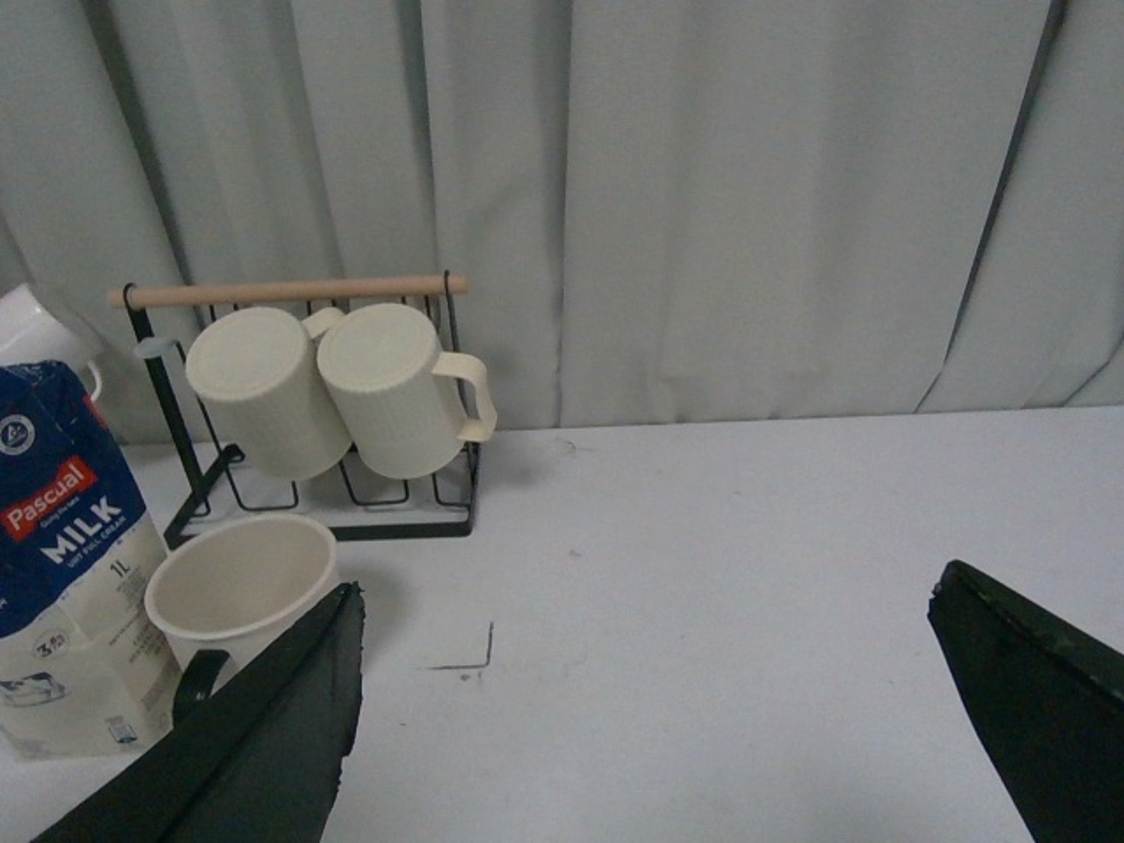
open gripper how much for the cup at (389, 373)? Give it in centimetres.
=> 8.2 centimetres.
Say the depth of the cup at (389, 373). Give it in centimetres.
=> 41.7 centimetres.
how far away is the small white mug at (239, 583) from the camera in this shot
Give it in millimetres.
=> 407 millimetres.
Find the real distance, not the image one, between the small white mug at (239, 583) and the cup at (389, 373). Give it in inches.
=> 5.9 inches.
